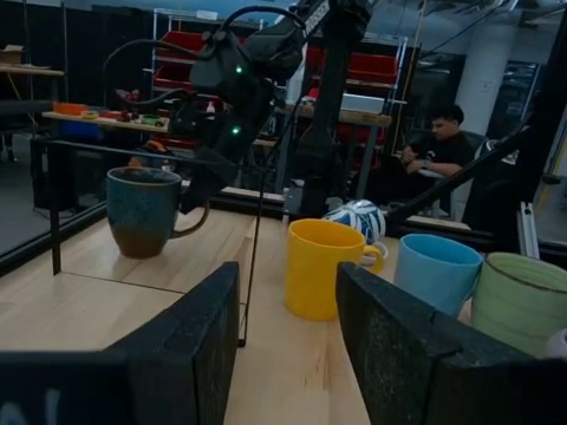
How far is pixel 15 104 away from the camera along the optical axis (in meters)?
3.521

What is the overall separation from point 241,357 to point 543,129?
2.368 feet

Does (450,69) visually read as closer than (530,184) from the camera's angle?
No

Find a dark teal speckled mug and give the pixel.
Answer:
[142,210]

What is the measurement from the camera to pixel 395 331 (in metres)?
0.073

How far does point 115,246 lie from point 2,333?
0.203 meters

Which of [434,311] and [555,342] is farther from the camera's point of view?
[555,342]

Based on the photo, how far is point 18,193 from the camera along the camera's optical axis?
3.439 metres

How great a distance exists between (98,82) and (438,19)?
12.122 ft

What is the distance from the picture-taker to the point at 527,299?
0.384 metres

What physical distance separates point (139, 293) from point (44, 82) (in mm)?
4464

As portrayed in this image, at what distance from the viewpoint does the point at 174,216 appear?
1.703 feet

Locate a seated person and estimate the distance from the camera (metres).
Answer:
[447, 146], 2.676 metres

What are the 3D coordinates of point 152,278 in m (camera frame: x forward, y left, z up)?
(0.457, 0.160, -0.080)

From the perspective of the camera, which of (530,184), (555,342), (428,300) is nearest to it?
(555,342)

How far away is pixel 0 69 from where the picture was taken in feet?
11.048

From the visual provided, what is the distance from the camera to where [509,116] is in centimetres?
440.6

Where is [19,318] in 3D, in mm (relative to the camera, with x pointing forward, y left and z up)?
(351, 256, -103)

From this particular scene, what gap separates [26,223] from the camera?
9.444ft
